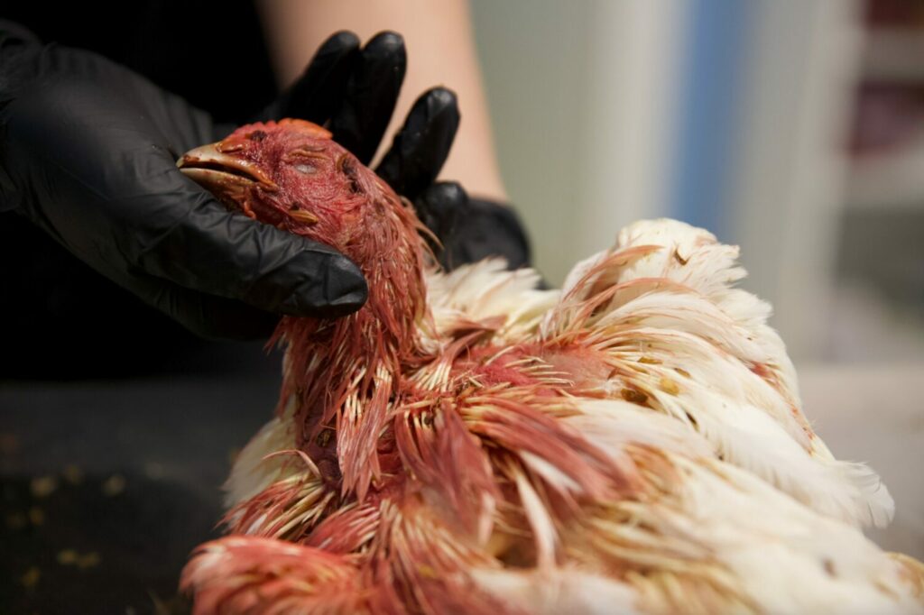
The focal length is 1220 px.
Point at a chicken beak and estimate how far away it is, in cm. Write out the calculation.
Pixel: (223, 170)
Opposite edges: (180, 159), (277, 187)
Span in the image = √((277 - 180)² + (187 - 159)²) = 101 px
Actual span ≈ 3.2 cm
Distance from the camera = focal length × actual span / span in the image = 1220 × 3.2 / 101 = 38.7 cm
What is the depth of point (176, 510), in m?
0.497
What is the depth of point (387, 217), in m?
0.392
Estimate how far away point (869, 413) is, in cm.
51.1
